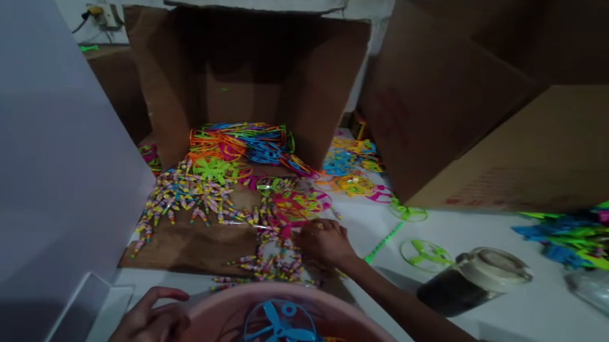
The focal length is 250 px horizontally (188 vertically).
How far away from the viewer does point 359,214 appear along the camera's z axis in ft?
2.316

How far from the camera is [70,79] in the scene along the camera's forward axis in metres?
0.325

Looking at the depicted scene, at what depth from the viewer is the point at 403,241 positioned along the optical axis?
0.646 meters

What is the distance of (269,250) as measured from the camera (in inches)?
21.70

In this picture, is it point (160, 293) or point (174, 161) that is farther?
point (174, 161)

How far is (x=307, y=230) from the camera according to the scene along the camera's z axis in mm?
608

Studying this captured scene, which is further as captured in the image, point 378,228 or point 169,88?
point 378,228

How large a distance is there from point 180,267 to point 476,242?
67.6 centimetres

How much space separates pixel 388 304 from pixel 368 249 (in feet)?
0.686

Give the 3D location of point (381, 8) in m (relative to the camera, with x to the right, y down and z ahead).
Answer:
(0.244, -0.715, 0.889)

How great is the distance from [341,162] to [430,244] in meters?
0.403

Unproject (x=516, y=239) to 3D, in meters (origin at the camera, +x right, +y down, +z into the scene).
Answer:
(0.491, 0.216, 0.738)

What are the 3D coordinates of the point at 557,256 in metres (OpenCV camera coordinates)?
(0.541, 0.248, 0.699)

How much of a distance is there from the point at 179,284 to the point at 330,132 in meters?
0.581

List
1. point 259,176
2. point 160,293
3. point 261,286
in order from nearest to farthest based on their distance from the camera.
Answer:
1. point 160,293
2. point 261,286
3. point 259,176

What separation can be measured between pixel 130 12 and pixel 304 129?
1.763 feet

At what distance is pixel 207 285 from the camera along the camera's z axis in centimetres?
45.7

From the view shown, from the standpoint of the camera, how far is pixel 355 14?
89.9cm

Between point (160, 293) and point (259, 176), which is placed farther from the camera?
point (259, 176)

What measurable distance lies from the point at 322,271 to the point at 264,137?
1.855 feet

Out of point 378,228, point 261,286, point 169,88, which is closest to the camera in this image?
point 261,286

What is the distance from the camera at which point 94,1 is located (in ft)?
2.207

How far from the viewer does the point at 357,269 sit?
1.465ft
